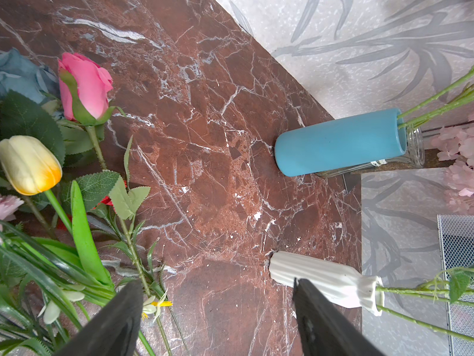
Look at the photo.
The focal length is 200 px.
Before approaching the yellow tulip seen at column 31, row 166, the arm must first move 5.7 inches left and 1.0 inches up.
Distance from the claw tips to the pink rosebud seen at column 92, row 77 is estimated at 7.8 inches.
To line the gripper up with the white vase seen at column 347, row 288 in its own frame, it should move 7.7 inches right and 7.4 inches down.
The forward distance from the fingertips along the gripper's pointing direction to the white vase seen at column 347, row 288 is 5.3 inches.
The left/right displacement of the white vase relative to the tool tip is 7.7 inches right.
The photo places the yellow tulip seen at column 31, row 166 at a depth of 6.0 inches.
